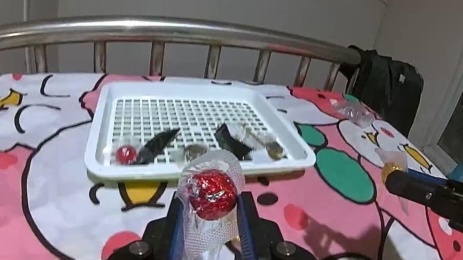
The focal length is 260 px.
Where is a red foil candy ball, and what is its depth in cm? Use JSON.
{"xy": [211, 189], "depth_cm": 11.6}
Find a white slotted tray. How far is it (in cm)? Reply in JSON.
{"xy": [140, 111], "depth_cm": 43.2}
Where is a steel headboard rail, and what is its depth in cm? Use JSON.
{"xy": [34, 36], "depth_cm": 42.4}
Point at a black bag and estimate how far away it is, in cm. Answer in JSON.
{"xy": [389, 85], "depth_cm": 78.5}
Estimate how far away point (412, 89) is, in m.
0.856
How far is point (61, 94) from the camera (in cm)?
45.8
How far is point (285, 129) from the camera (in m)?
0.424
